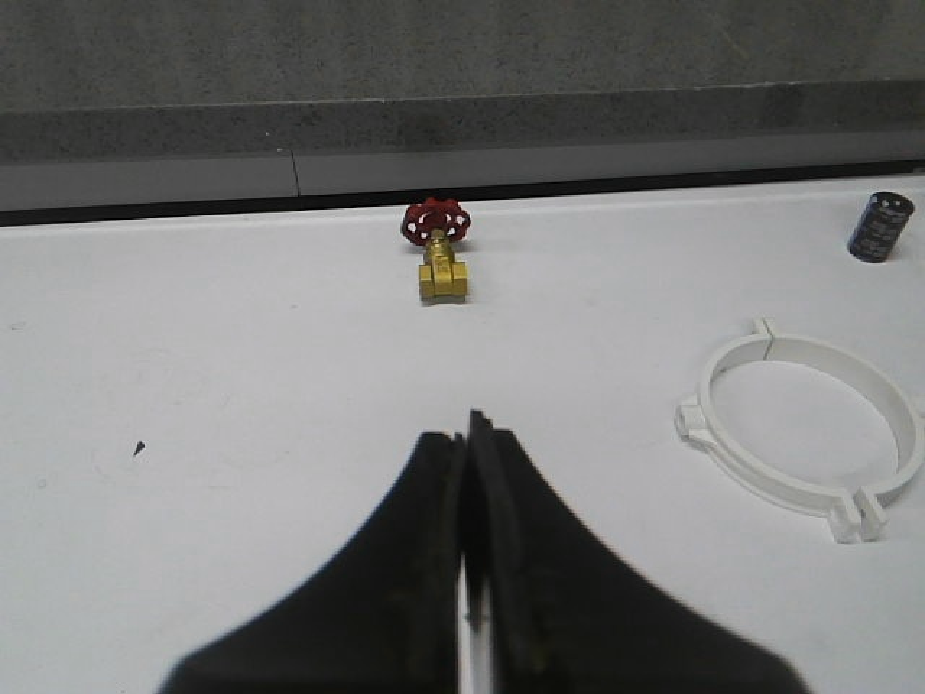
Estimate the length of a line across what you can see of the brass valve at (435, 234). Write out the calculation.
Real size ≈ 7.4 cm
Edge pixels: (433, 299), (437, 200)
Apparent size = √((437 − 433)² + (299 − 200)²) = 99 px
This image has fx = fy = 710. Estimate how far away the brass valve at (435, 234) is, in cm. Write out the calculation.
Distance = focal length × real size / apparent size = 710 × 7.4 / 99 = 53.1 cm
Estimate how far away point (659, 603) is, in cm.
6.8
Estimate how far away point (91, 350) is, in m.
0.469
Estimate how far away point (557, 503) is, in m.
0.093
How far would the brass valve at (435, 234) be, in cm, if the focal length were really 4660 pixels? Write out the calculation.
Distance = focal length × real size / apparent size = 4660 × 7.4 / 99 = 348.3 cm
